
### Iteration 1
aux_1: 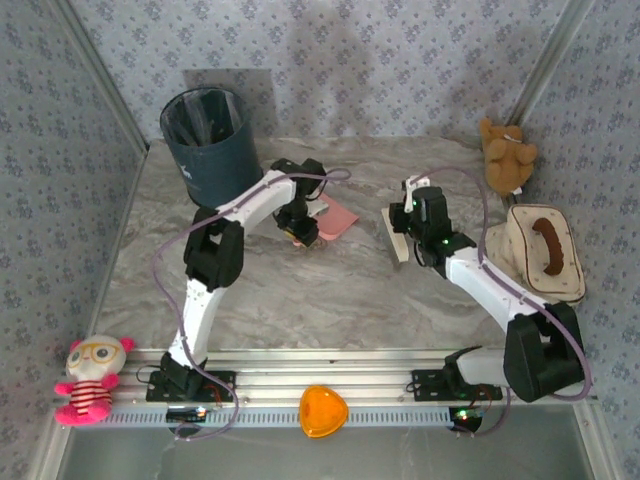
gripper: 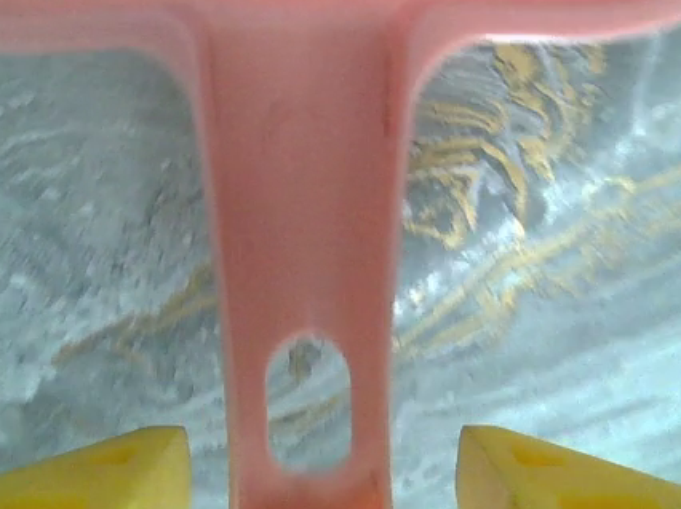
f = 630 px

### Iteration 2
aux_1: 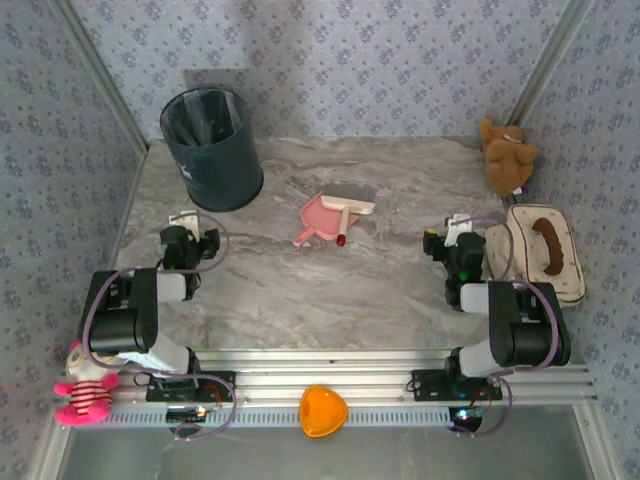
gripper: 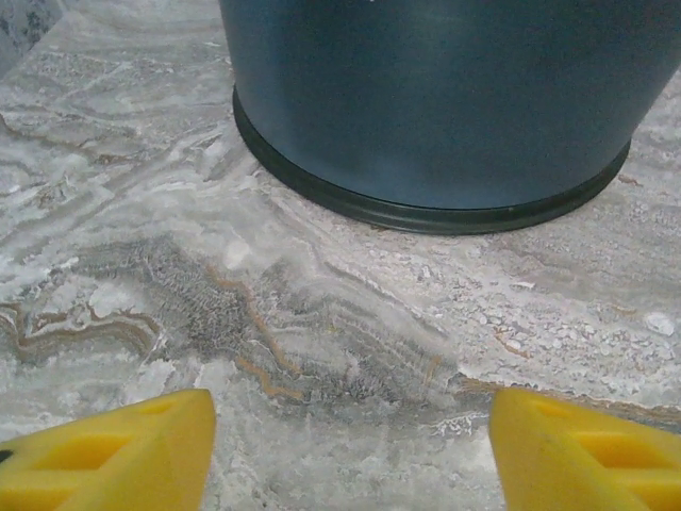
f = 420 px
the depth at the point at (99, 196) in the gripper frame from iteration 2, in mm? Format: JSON {"result_mm": 205}
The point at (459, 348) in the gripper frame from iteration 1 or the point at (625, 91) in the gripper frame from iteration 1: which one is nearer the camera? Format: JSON {"result": "point at (625, 91) in the gripper frame from iteration 1"}
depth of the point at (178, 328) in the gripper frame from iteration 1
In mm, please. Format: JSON {"result_mm": 129}
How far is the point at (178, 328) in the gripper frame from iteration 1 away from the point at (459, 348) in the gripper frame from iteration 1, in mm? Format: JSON {"result_mm": 60}
